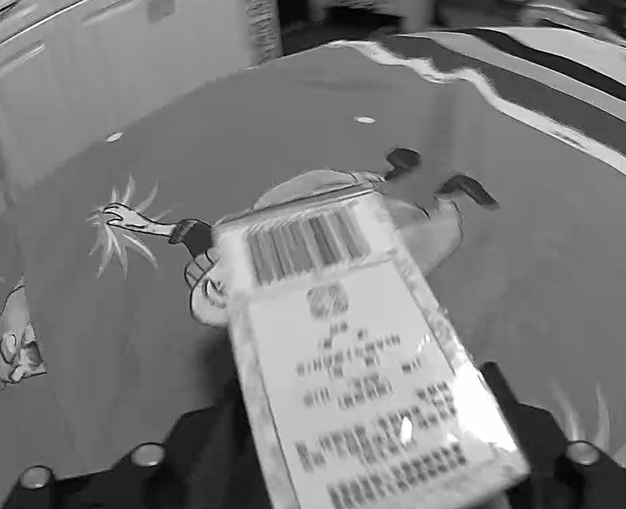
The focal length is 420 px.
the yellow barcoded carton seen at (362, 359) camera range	9.1 cm
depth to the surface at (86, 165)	26.9 cm
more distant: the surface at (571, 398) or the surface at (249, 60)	The surface at (249, 60)
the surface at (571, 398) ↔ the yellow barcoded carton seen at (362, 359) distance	9.1 cm
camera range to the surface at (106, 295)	18.2 cm
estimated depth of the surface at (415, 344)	9.1 cm
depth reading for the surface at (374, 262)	10.8 cm
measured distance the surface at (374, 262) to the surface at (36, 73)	151.5 cm
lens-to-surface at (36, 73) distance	109.4 cm
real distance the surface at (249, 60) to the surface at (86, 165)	177.1 cm
